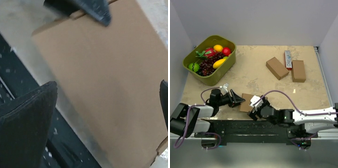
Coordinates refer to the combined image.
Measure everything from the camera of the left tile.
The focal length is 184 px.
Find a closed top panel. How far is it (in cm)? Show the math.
Location: (110, 74)
Edges: (78, 11), (164, 149)
Size in pixels = sqrt((164 - 78)**2 + (149 - 11)**2) = 163 px
Real size ~ 17.9 cm
Distance = focal length * real size / size in pixels = 184 * 17.9 / 163 = 20.2 cm
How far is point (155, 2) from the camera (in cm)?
33.4
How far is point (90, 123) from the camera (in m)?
0.18
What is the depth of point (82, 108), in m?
0.18
